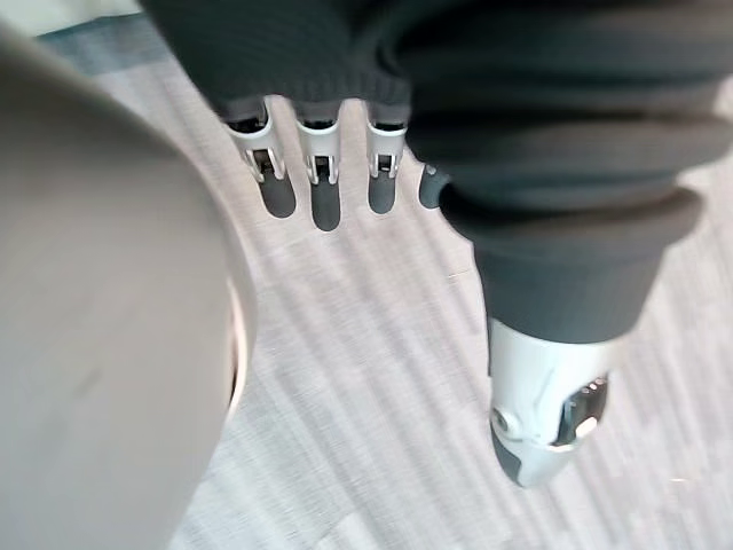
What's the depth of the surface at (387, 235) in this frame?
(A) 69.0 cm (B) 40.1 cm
(A)
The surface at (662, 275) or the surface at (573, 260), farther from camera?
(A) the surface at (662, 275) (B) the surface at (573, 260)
(A)
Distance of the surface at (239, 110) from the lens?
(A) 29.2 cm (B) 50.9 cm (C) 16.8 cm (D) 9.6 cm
(D)
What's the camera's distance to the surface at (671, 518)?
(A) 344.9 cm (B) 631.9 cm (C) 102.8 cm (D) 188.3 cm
(C)
